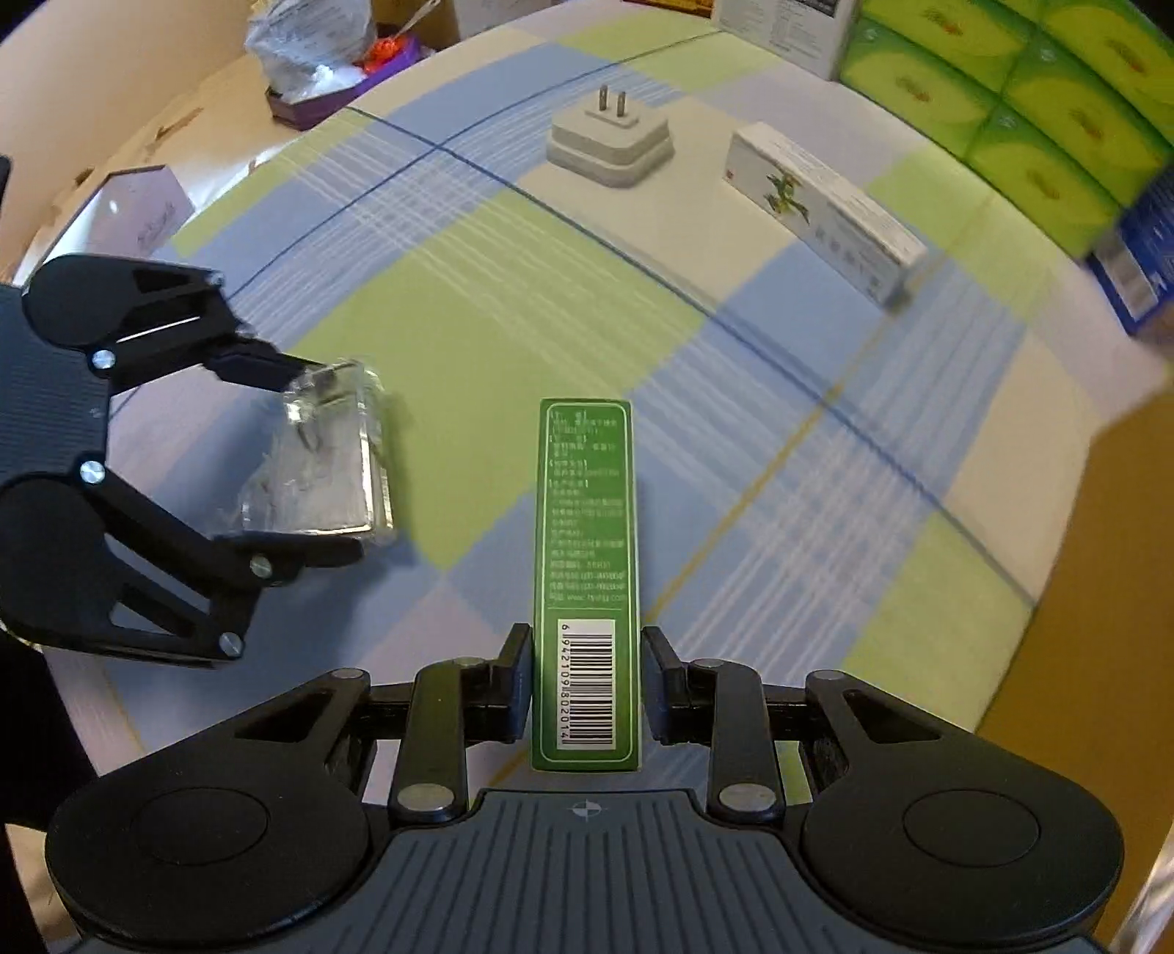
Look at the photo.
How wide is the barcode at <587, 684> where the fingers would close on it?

I'd put it at 1.2 cm.

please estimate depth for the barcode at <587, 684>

Roughly 11.0 cm.

